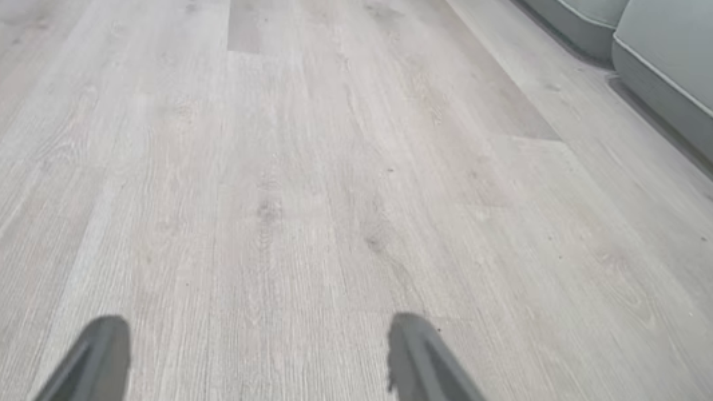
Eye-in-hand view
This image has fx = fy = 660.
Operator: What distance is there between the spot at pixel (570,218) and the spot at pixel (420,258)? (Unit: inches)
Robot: 13.7 inches.
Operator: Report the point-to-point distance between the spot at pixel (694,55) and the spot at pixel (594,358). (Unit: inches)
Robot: 37.8 inches.
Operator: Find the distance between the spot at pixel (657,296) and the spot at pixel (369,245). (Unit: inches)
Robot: 17.7 inches.
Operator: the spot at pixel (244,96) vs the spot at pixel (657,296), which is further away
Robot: The spot at pixel (244,96).
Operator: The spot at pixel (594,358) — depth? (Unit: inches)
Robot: 35.1 inches.
